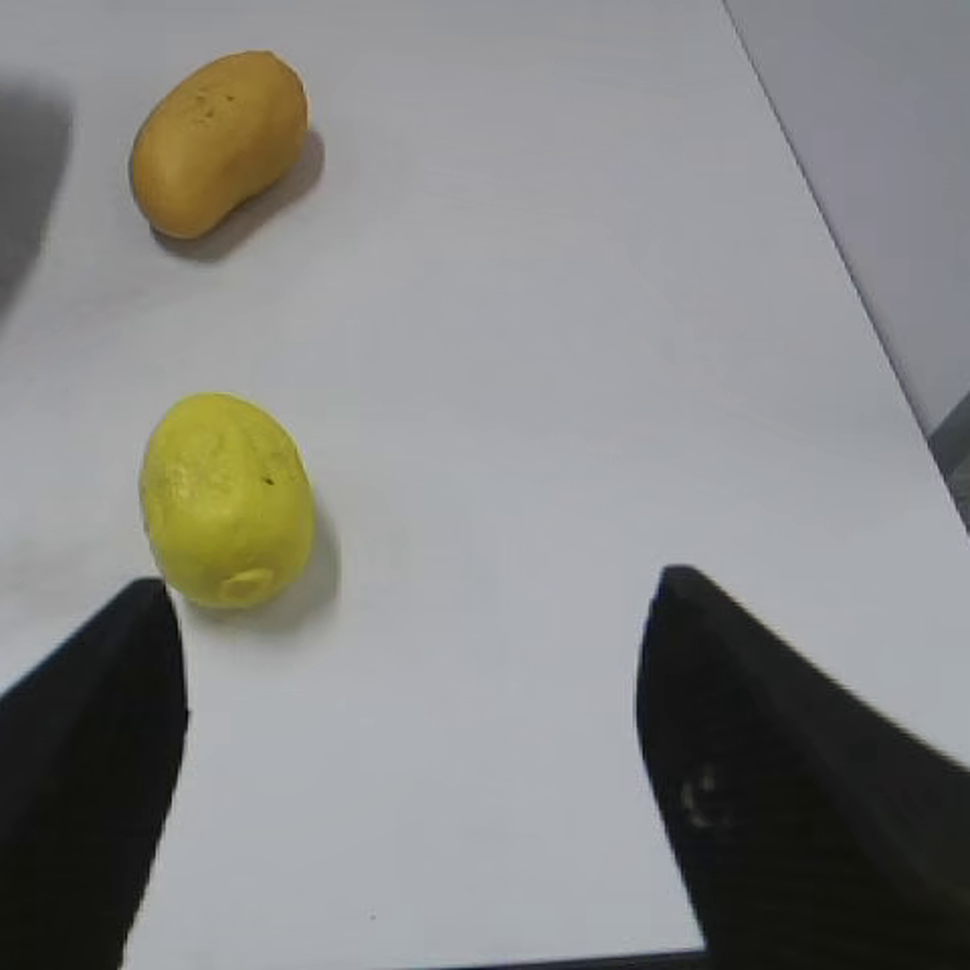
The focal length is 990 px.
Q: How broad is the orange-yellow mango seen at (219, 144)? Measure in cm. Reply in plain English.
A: 6.4 cm, roughly.
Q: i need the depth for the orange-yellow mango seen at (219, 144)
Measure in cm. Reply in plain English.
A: About 46.3 cm.
